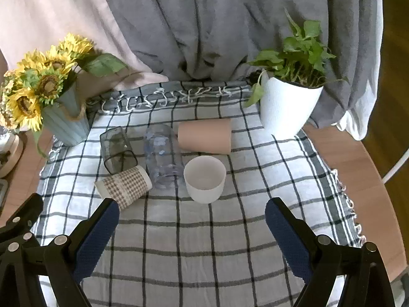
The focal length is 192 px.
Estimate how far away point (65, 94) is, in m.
0.355
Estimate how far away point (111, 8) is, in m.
0.357
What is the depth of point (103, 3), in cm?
36.7
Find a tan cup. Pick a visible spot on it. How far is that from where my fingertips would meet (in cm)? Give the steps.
Where the fingertips would meet: at (192, 198), depth ≈ 12.9 cm
Tan cup: at (205, 136), depth ≈ 36.4 cm
Ahead = object depth - fingertip depth = 36.4 - 12.9 = 23.5 cm
Right of the fingertips ≈ 2.7 cm
Down from the fingertips ≈ -5.4 cm
Distance = √(ahead² + right² + down²) = √(23.5² + 2.7² + (-5.4)²) = 24.3 cm
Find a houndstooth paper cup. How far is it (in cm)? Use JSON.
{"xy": [124, 185], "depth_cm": 31.2}
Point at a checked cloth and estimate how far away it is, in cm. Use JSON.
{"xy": [189, 244], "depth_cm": 28.1}
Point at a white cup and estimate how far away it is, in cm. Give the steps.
Pixel: (205, 178)
Opposite edges: (204, 155), (204, 204)
Size in the image = 204 - 155 = 49 px
Physical size ≈ 8.1 cm
Depth = focal length × physical size / size in the image = 192 × 8.1 / 49 = 31.7 cm
